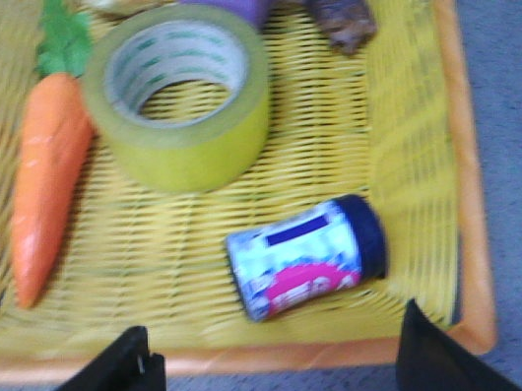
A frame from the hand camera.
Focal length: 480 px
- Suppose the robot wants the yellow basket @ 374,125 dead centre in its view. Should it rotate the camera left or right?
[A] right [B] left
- A
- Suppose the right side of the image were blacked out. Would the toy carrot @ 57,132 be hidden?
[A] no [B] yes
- A
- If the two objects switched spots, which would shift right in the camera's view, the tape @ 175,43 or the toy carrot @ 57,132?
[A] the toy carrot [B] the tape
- A
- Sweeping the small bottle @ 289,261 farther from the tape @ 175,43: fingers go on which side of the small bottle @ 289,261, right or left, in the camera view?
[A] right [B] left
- B
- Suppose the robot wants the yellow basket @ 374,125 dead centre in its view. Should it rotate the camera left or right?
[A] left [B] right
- B
